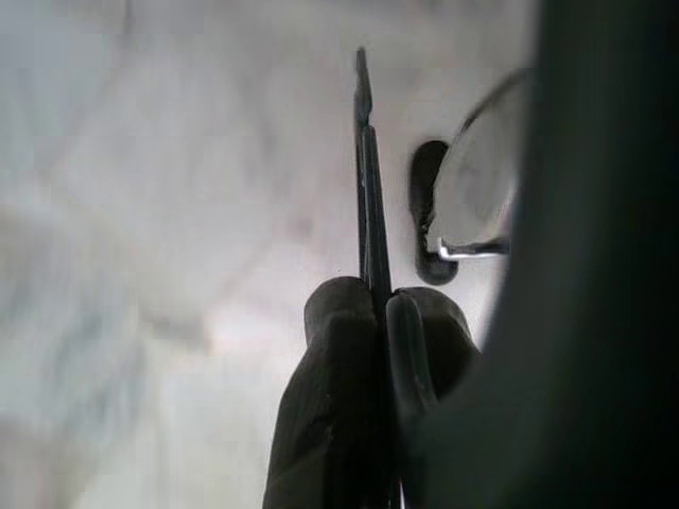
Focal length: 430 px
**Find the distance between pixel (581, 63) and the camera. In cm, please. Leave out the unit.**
10.1

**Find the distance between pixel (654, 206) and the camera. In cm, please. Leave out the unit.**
7.4

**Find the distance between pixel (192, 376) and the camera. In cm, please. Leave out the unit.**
65.9

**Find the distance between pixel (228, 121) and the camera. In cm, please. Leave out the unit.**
59.7

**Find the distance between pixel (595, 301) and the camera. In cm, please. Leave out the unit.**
7.2

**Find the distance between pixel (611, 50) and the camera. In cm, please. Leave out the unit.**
9.5

